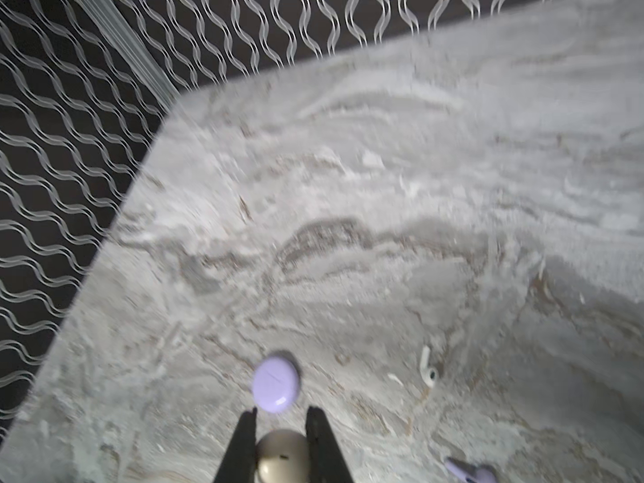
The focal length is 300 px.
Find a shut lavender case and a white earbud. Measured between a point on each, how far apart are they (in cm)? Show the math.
Shut lavender case: at (276, 385), depth ≈ 29.2 cm
White earbud: at (426, 371), depth ≈ 26.2 cm
Gap in the image plane ≈ 13.5 cm
Depth gap = 29.2 - 26.2 = 3.0 cm
Distance = √(gap in the image plane² + depth gap²) = √(13.5² + 3.0²) = 13.8 cm
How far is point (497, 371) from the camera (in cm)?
24.4
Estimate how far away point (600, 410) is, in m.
0.212
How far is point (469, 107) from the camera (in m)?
0.359
